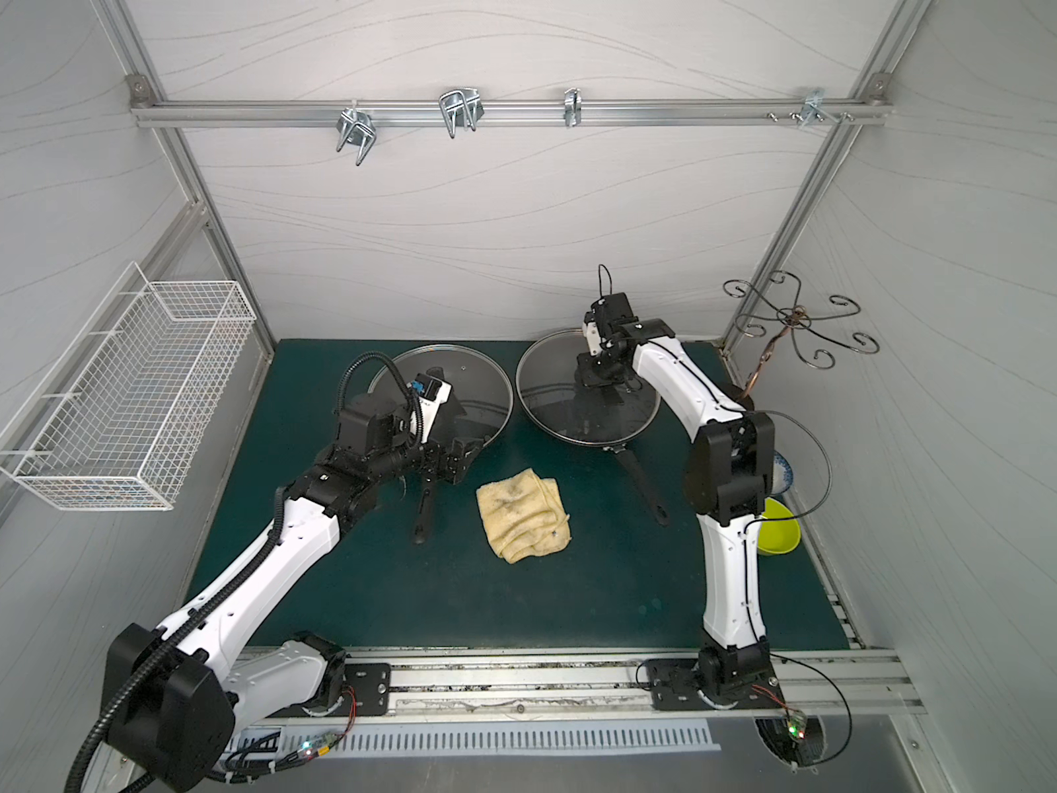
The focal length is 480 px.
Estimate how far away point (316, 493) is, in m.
0.56
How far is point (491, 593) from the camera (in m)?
0.85
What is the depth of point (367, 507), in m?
0.59
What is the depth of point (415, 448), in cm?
65.3
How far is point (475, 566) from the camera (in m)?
0.88
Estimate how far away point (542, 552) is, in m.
0.89
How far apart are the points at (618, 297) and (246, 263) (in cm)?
81.3
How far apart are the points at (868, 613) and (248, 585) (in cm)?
99.3
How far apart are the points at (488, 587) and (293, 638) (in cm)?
33.2
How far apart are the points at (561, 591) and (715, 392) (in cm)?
45.5
